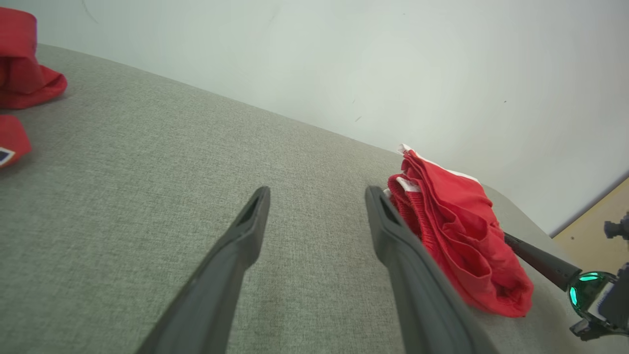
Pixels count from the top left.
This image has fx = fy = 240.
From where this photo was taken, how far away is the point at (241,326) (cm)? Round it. 13
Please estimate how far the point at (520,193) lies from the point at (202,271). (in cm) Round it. 111
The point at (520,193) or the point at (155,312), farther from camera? point at (520,193)
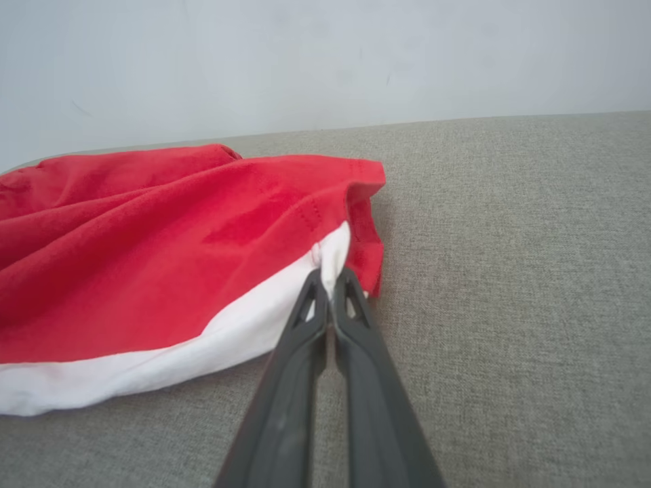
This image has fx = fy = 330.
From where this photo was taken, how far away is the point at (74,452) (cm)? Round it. 13
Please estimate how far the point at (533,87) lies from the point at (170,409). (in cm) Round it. 47
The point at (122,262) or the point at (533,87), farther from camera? point at (533,87)
